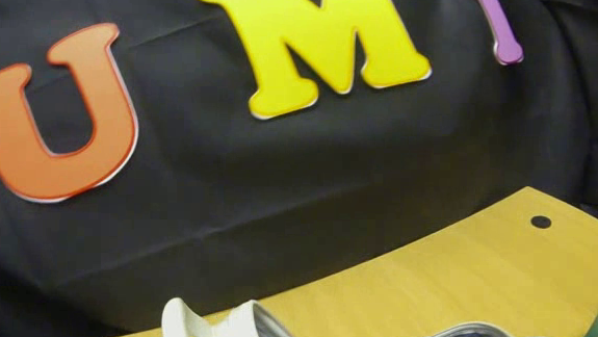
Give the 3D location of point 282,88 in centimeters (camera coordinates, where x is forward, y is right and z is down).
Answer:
(46.3, -1.8, -12.9)

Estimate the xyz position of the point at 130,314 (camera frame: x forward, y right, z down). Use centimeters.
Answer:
(43.9, -27.0, 27.2)

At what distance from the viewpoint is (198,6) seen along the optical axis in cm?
43.0

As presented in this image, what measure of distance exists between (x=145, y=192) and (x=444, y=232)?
0.57m

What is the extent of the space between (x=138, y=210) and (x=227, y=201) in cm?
13.3

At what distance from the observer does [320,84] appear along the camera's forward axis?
1.589 ft

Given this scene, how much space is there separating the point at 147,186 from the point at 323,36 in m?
0.37

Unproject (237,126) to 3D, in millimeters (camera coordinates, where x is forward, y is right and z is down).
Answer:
(463, -84, -69)

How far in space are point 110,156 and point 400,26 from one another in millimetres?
532

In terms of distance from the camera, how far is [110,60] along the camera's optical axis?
1.279 ft

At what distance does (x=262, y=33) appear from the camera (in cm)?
43.9

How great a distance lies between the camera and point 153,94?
0.42 m

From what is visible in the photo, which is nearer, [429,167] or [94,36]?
[94,36]

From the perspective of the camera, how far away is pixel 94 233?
0.41 meters

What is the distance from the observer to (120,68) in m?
0.39

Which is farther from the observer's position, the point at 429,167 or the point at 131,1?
the point at 429,167

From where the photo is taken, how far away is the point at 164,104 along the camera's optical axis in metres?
0.43

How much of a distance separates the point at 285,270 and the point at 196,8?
497 mm

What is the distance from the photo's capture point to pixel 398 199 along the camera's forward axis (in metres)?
0.58

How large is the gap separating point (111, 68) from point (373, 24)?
1.345ft
